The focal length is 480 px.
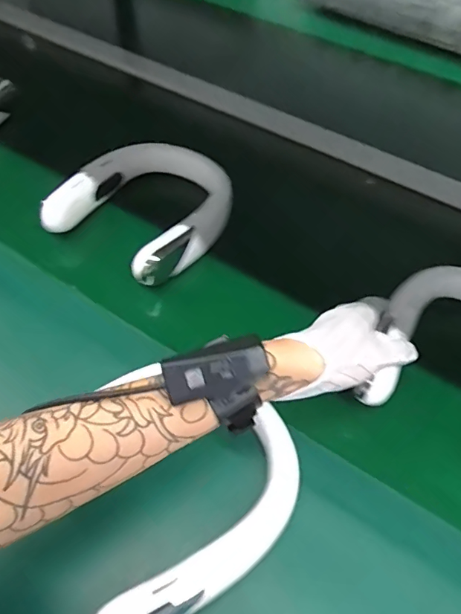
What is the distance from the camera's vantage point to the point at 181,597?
340mm

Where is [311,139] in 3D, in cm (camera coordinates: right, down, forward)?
(14.4, -29.6, 84.9)

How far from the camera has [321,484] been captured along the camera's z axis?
1.452 ft

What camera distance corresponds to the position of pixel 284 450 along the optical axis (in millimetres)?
405

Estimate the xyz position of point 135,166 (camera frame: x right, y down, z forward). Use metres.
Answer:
(-0.127, -0.187, 0.644)

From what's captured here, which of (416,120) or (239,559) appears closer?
(239,559)

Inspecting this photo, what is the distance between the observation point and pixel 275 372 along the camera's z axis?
1.187 ft

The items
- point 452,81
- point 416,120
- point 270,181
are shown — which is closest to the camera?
point 270,181

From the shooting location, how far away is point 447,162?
1.087 meters

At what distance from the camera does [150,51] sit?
4.858ft

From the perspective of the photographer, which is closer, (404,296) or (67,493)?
(67,493)

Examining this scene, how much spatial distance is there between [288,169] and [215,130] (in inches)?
7.56

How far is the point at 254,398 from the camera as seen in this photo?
0.361 metres

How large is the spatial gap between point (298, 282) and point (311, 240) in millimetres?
66

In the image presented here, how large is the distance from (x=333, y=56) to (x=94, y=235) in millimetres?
694

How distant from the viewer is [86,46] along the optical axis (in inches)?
41.60

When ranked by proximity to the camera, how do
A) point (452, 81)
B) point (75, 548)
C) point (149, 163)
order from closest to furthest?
point (75, 548), point (149, 163), point (452, 81)

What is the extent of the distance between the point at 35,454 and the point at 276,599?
255 mm

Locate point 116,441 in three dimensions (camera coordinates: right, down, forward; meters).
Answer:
(-0.077, 0.091, 0.325)

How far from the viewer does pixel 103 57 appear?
106.1cm

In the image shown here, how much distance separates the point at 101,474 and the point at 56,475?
30 millimetres

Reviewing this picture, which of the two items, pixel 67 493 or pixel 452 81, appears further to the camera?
pixel 452 81

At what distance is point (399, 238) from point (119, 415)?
1.740ft
